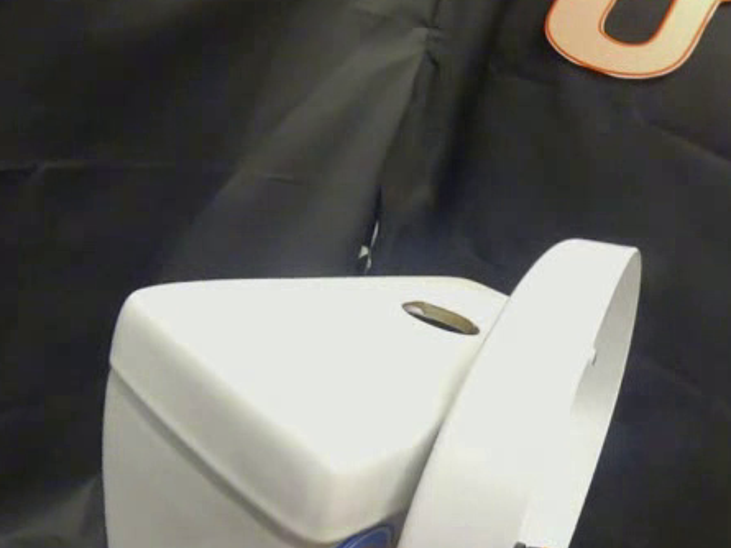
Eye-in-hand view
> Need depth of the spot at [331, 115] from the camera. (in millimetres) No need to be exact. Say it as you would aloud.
one thousand two hundred sixty-nine millimetres
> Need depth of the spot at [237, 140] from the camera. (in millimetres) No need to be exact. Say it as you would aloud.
one thousand one hundred ninety-four millimetres
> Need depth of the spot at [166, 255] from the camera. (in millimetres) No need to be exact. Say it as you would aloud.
one thousand two hundred six millimetres
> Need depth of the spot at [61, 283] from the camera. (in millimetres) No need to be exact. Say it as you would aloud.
one thousand forty-four millimetres
